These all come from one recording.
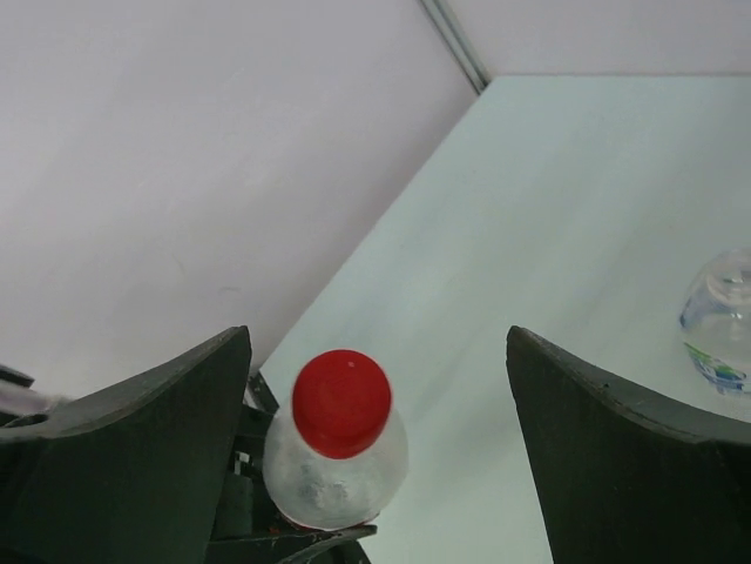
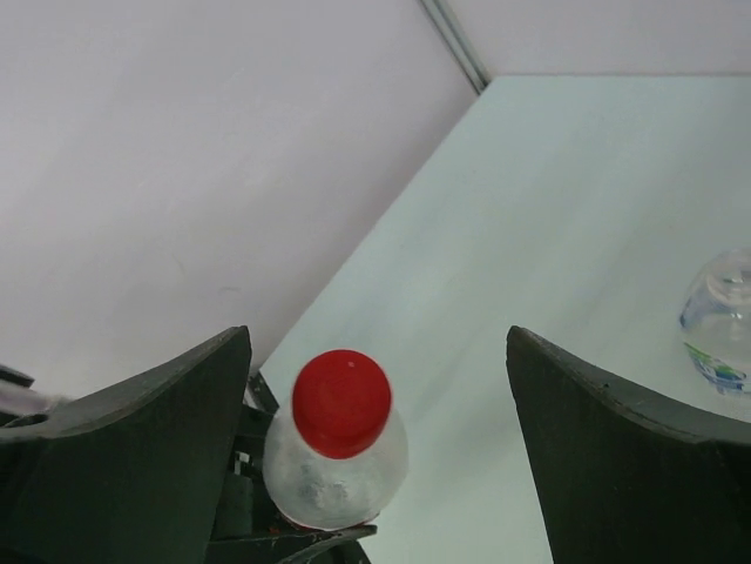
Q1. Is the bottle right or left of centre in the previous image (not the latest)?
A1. right

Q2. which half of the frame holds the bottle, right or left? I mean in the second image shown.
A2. right

